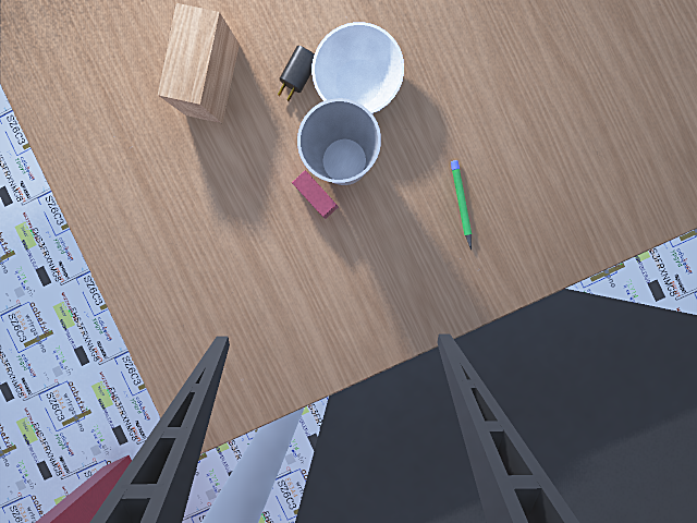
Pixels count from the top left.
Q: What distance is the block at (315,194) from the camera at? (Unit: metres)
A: I'd say 0.469 m.
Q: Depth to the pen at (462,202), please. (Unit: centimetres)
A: The camera is 48.2 cm from the pen at (462,202).
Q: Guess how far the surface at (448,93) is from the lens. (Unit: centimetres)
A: Roughly 48.7 cm.
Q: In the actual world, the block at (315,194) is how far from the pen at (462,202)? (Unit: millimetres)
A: ~174 mm
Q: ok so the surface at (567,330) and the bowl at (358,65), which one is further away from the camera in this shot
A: That would be the surface at (567,330).
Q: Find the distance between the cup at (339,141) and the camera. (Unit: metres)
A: Roughly 0.491 m from the viewpoint.
